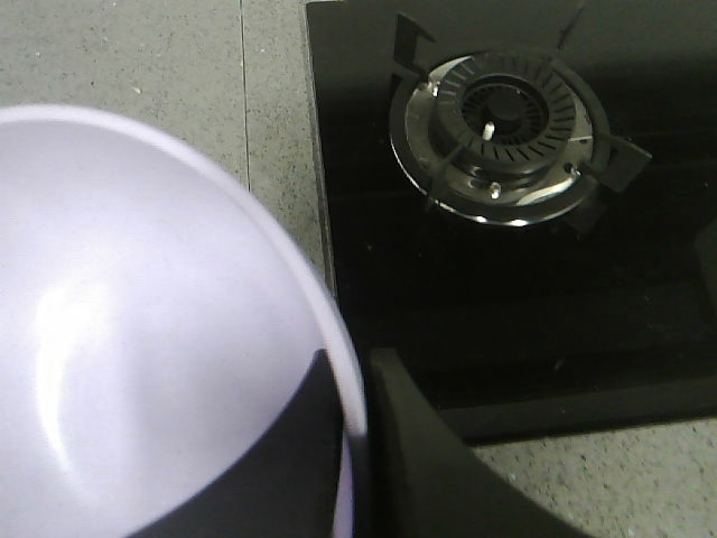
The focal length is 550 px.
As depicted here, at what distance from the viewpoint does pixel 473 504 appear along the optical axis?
0.064 metres

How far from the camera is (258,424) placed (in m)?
0.140

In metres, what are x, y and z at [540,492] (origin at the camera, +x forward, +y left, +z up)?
(0.345, -0.112, -0.149)

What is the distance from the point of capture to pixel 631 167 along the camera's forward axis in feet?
1.375

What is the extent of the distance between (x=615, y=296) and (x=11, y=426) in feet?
1.225

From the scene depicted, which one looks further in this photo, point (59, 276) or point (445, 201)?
point (445, 201)

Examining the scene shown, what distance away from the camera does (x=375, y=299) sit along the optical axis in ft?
1.293

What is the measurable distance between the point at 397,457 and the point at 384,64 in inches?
18.30

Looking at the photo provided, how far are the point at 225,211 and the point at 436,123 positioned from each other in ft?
1.089

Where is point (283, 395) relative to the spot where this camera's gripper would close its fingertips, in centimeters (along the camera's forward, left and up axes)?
(1.6, 1.9, -0.5)

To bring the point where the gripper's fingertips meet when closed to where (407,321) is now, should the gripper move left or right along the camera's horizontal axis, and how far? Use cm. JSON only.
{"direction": "right", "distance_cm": 3.3}

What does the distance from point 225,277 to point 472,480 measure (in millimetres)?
86

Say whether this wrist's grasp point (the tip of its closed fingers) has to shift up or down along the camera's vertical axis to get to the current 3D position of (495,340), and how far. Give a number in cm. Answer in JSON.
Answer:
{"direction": "down", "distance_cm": 3.1}

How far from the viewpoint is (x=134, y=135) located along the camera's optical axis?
0.119m

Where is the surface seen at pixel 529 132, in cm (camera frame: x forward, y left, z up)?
(43.6, -13.3, 9.3)

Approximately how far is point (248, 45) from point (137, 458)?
443 mm

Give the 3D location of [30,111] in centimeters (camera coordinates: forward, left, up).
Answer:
(11.7, 6.9, 3.0)

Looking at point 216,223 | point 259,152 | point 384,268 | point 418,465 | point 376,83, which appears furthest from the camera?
point 376,83

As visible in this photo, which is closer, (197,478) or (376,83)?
(197,478)

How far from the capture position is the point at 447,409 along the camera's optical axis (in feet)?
1.186

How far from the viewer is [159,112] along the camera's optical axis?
0.476m

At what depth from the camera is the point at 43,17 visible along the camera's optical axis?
526 millimetres

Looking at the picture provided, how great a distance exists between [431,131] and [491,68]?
7.2 cm

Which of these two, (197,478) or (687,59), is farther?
(687,59)

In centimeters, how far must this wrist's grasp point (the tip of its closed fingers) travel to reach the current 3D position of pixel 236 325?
3.9

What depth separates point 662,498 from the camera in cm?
34.4

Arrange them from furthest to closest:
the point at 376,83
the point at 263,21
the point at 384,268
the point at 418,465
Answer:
the point at 263,21
the point at 376,83
the point at 384,268
the point at 418,465
